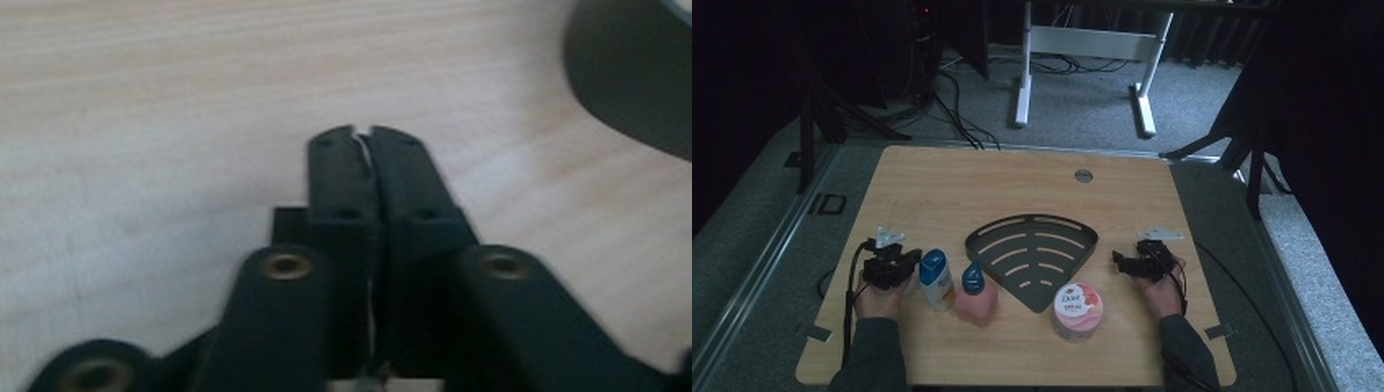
If I'm looking through this camera, how far away is point column 574, row 259?
152mm from the camera.
How far does the camera sit from point column 266, row 335?
Point column 266, row 335 sits about 63mm away.
Could you check which is nearer to the camera, point column 574, row 303 or point column 29, row 295?
Pretty sure it's point column 574, row 303.
How far apart, point to point, are point column 130, row 230 and point column 598, row 79?
My estimate is 135mm.
Order point column 130, row 230 and point column 598, row 79 by distance to the camera: which is closest?
Point column 130, row 230 is in front.
What depth would a depth sensor at the camera report for point column 362, row 85?
I'd say 166mm.
What is the distance between point column 574, row 259 and point column 574, row 303, measured point to point?
roughly 88mm
